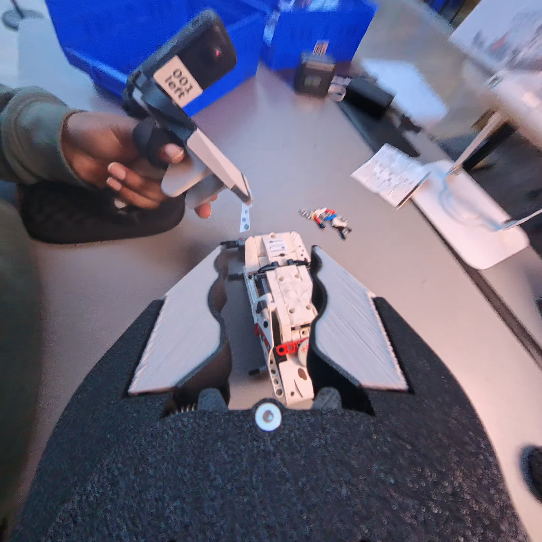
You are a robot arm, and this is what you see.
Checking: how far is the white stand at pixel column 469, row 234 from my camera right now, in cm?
40.1
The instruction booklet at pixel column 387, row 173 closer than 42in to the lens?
Yes.
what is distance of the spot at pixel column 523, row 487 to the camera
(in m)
0.245
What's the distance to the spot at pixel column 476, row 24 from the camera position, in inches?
12.2
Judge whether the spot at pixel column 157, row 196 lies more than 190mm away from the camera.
Yes.
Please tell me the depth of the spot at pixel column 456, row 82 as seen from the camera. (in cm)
238.1
